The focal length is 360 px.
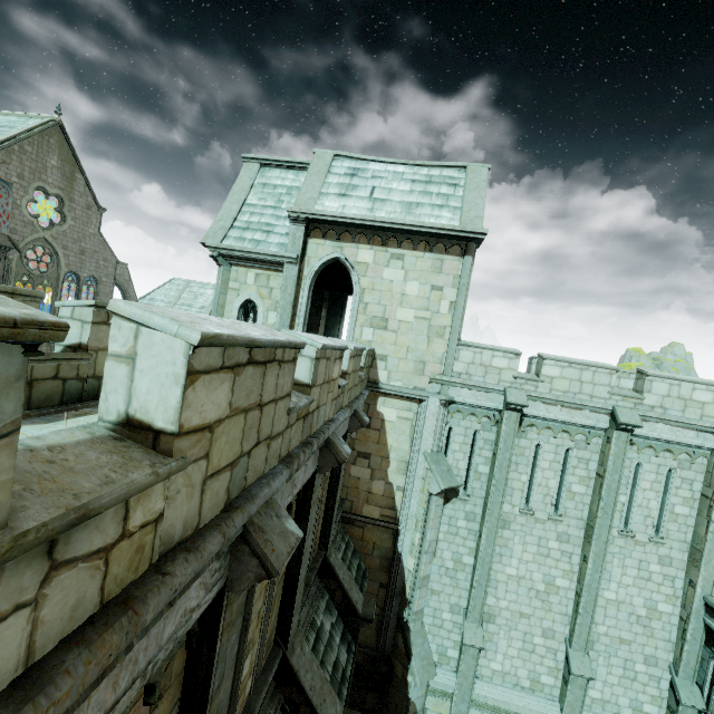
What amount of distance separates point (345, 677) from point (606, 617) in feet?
30.6

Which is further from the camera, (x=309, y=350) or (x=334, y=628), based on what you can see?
(x=334, y=628)

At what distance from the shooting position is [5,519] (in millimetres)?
1298

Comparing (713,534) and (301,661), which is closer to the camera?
(301,661)

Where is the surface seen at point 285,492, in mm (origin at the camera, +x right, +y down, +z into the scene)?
(-939, 1769, 4660)

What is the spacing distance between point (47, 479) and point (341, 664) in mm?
10008

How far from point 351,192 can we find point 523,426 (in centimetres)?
1030

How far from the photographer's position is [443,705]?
12469mm

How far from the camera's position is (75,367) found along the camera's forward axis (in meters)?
5.18

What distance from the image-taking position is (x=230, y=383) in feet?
8.89

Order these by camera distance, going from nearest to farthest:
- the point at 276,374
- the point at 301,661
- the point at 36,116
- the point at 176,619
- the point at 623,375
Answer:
the point at 176,619
the point at 276,374
the point at 301,661
the point at 623,375
the point at 36,116

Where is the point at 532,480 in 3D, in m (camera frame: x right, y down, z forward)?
(6.17, 4.33, 12.53)

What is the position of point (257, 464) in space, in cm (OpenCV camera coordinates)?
(-99, 107, 354)

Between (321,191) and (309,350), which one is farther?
(321,191)

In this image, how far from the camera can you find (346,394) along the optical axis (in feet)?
27.6

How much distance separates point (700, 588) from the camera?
36.9ft

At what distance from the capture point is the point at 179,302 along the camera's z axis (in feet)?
178

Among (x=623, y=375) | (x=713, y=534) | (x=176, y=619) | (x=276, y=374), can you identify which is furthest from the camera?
(x=623, y=375)

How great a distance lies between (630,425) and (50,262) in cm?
4559

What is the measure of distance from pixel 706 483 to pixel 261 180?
64.0 ft

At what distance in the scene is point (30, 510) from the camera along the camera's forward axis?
4.68 feet

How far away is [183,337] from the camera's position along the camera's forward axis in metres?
2.15

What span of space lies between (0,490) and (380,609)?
1489 centimetres
